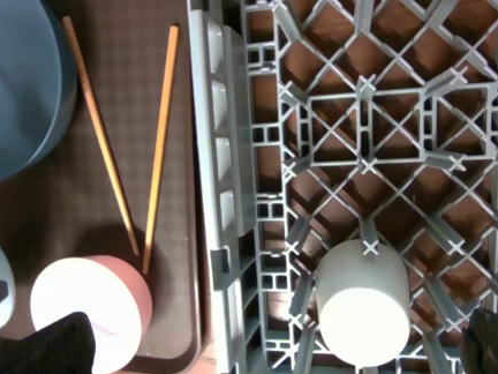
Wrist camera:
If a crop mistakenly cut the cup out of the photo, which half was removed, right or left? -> Right.
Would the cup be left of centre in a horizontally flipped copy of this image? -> Yes.
